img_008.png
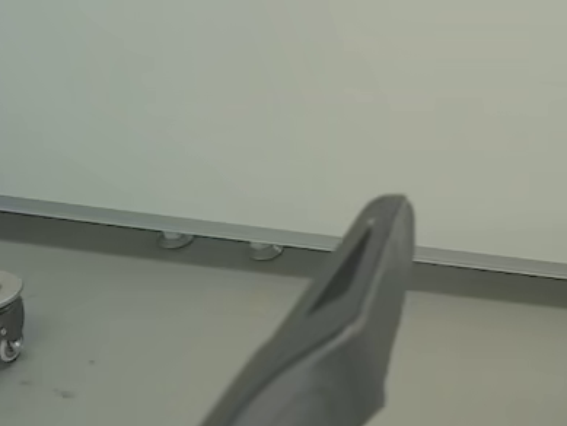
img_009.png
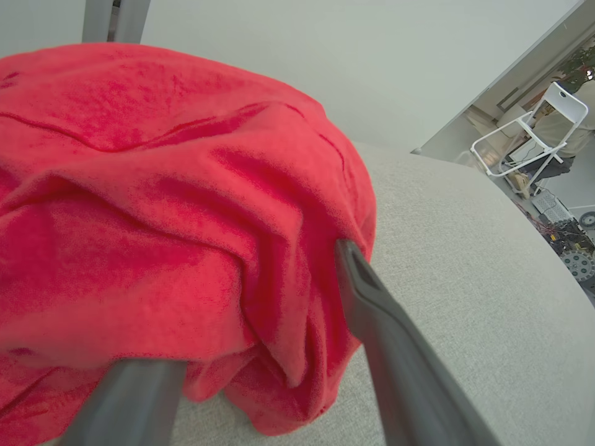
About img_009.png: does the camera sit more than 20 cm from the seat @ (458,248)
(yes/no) yes
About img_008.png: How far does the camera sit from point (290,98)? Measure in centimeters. 67.8 cm
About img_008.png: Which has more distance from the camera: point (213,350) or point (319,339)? point (213,350)
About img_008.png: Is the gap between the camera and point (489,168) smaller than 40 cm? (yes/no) no
